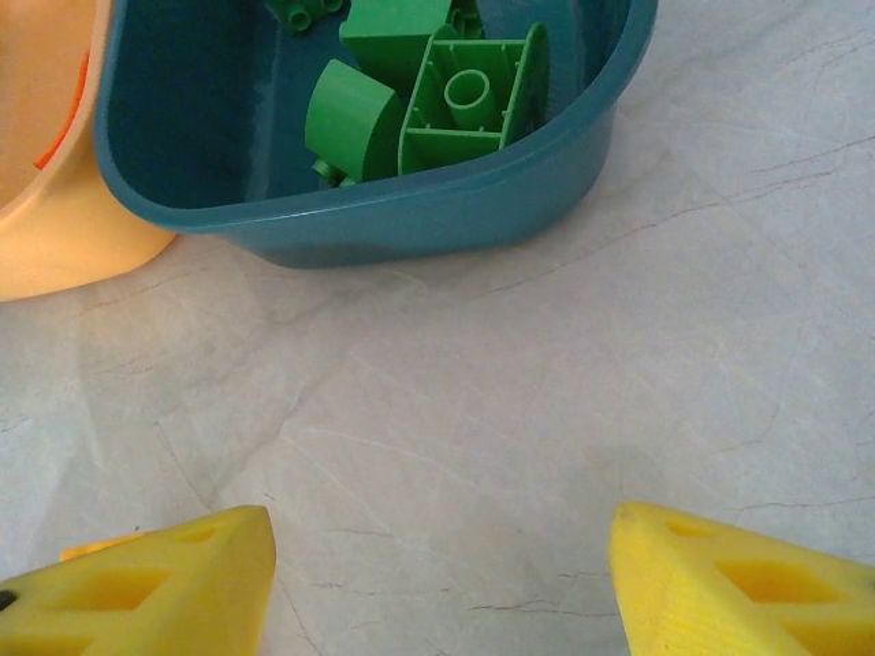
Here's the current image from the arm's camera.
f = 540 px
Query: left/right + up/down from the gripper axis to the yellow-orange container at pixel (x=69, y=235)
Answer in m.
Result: left by 0.13, up by 0.02
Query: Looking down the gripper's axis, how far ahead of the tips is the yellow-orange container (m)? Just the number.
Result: 0.12
